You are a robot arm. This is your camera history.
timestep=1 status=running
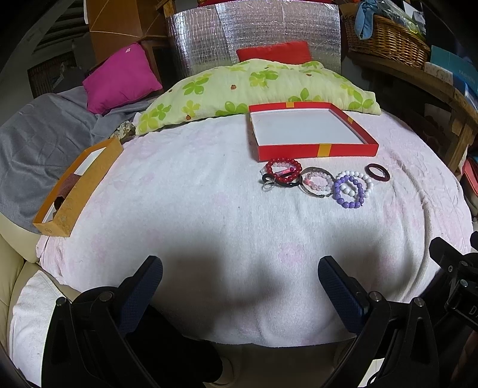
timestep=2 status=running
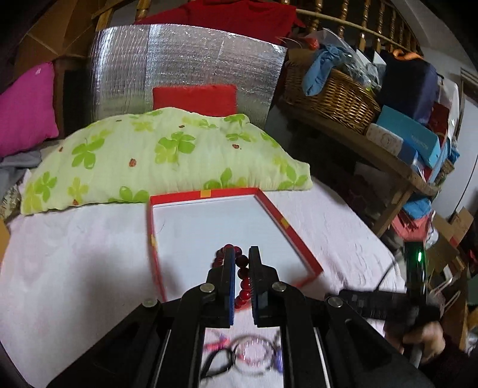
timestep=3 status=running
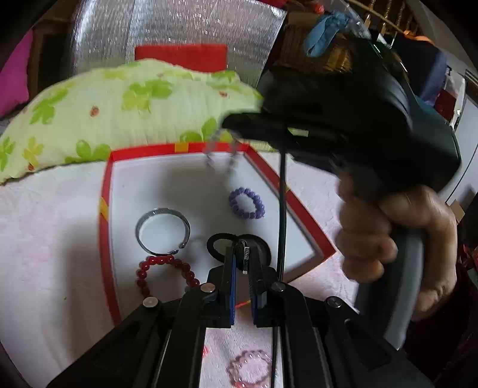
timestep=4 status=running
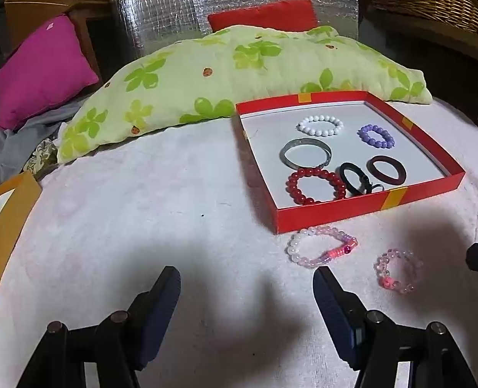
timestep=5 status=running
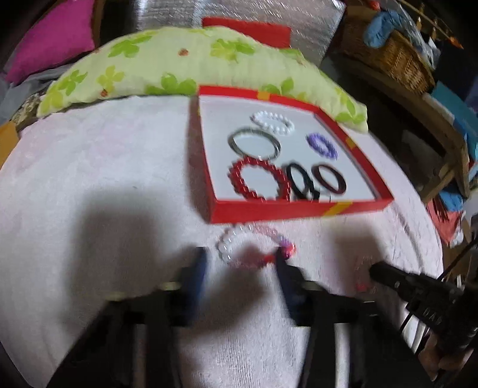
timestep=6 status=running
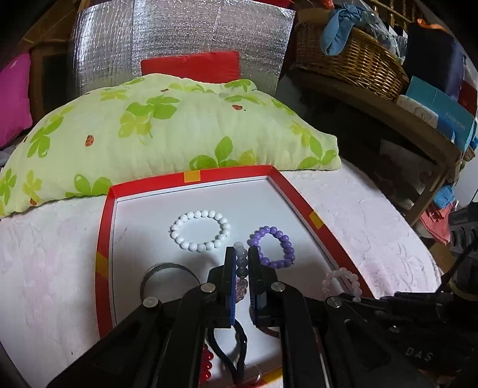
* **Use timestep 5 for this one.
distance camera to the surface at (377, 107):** 28.2 inches.
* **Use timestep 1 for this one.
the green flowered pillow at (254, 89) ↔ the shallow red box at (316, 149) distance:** 12.7 inches.
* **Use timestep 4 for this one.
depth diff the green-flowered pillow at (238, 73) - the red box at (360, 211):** 7.3 inches.
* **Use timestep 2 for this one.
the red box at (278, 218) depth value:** 15.8 inches.
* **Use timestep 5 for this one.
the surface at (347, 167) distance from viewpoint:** 10.0 inches.
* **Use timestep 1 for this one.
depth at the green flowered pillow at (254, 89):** 18.9 inches.
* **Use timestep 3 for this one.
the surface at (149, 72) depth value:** 12.8 inches.
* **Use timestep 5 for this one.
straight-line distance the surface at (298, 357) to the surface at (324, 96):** 18.6 inches.
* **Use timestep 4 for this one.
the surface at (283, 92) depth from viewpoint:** 15.7 inches.
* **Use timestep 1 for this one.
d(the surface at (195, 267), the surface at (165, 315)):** 3.4 inches.
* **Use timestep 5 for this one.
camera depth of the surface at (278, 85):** 12.4 inches.
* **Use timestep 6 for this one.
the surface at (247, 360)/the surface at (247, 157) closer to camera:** The surface at (247, 360).
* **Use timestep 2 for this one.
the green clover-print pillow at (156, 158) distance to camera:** 14.5 inches.
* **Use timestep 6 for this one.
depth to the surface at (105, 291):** 5.0 inches.
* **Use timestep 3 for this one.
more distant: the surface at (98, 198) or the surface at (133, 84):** The surface at (133, 84).
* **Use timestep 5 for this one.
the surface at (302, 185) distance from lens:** 7.6 inches.
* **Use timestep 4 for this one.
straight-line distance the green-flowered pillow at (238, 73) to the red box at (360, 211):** 12.7 inches.
